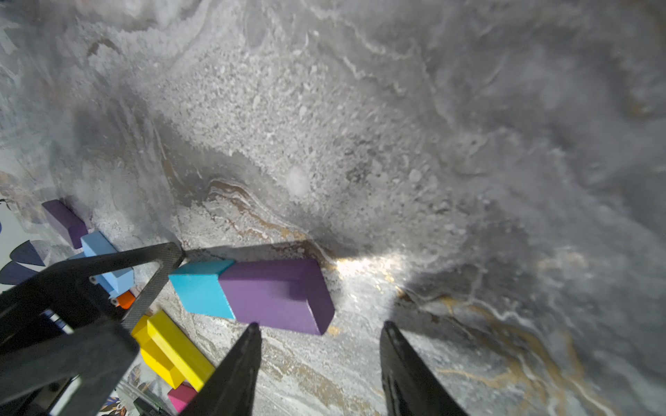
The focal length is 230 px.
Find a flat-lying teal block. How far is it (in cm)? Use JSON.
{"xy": [195, 278], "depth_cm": 14.5}
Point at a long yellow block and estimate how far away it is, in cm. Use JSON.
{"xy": [167, 335], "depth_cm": 22.4}
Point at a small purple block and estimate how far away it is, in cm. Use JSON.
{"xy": [70, 227], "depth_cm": 25.1}
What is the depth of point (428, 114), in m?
0.070
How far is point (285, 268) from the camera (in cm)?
11.2
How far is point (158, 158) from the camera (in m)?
0.147
